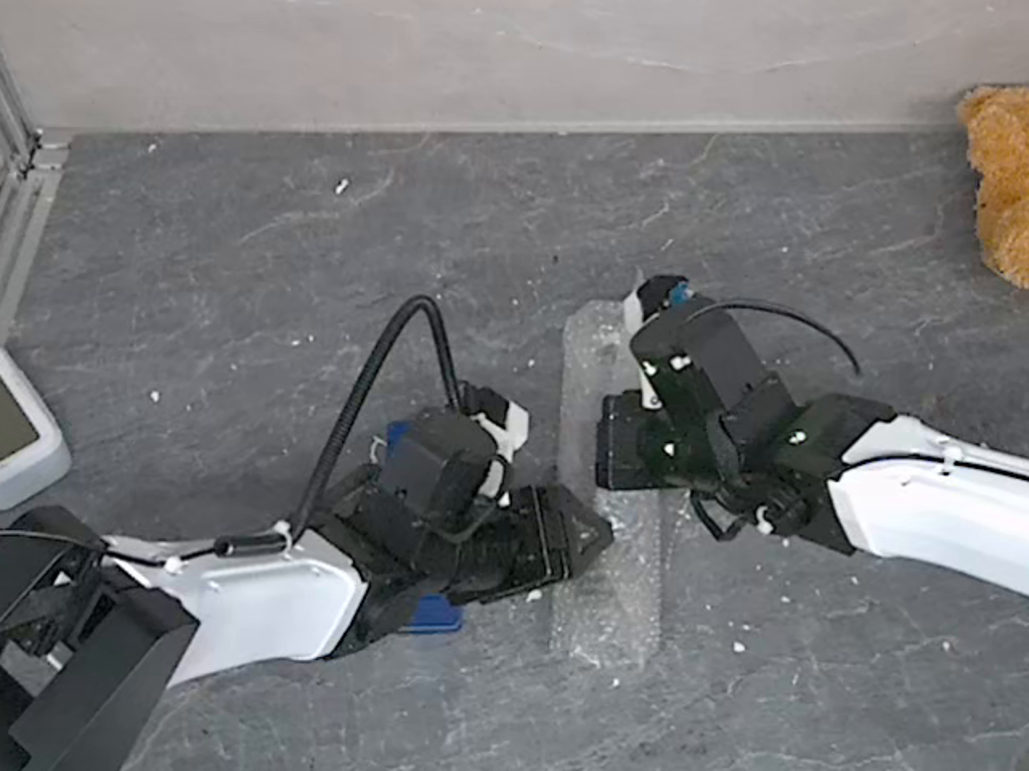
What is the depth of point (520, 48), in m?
1.195
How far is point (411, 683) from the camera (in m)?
0.869
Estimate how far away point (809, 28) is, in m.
1.170
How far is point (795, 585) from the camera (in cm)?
91.2
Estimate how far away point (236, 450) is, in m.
1.001
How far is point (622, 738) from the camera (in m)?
0.848
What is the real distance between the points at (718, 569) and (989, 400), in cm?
29.9
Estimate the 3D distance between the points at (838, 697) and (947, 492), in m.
0.364
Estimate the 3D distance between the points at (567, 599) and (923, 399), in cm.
38.4
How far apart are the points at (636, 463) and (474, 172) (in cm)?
47.9
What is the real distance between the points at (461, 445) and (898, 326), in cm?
52.8
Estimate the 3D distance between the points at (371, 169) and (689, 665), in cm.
58.4
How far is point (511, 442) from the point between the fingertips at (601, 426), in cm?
7.9
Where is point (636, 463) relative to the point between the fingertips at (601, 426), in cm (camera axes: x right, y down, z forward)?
1.7, 0.9, -10.0
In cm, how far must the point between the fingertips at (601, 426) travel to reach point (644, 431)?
11.0
